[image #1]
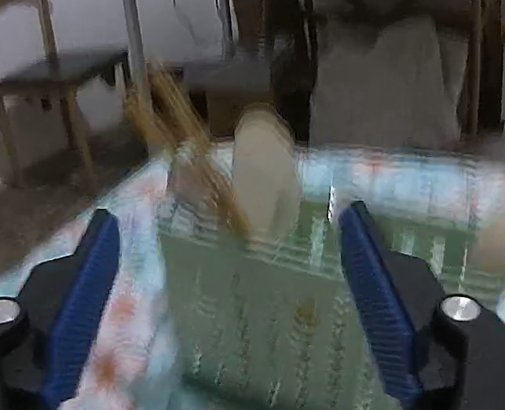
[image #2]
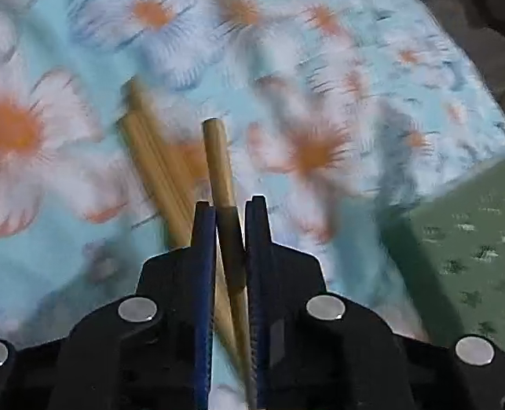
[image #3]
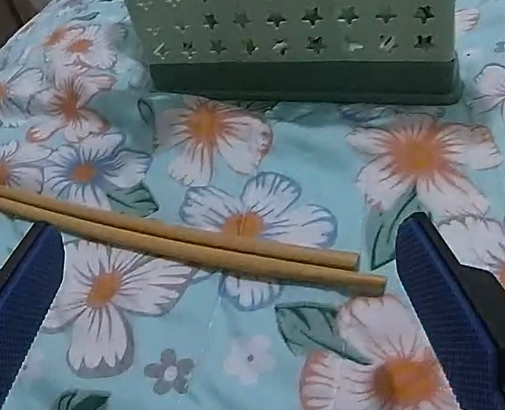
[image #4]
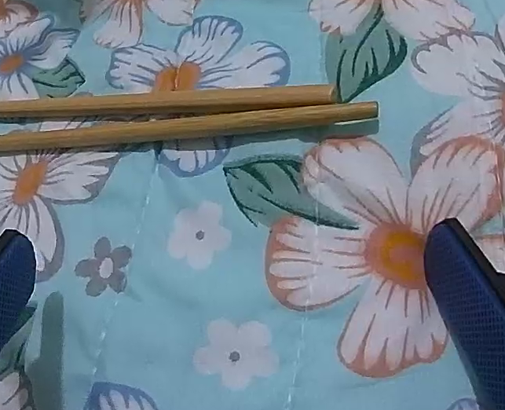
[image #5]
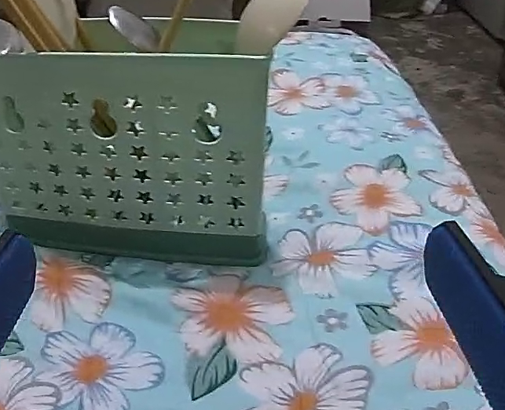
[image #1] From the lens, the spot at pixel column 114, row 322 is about 35.6 centimetres away.
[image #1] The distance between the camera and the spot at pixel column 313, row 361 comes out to 25.2 centimetres.
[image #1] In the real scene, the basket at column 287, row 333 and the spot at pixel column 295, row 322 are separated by 1.2 centimetres, point to point.
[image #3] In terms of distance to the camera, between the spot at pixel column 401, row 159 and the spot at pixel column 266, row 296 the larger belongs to the spot at pixel column 401, row 159.
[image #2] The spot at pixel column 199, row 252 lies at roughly 10.1 centimetres from the camera.
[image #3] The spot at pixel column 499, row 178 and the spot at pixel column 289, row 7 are 12.8 centimetres apart.
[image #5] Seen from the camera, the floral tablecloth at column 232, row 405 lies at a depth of 23.5 centimetres.
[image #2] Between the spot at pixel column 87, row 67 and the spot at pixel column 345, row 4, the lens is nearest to the spot at pixel column 87, row 67.
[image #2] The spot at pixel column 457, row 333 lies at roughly 23.4 centimetres from the camera.
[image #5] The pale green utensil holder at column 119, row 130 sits 25.8 centimetres from the camera.
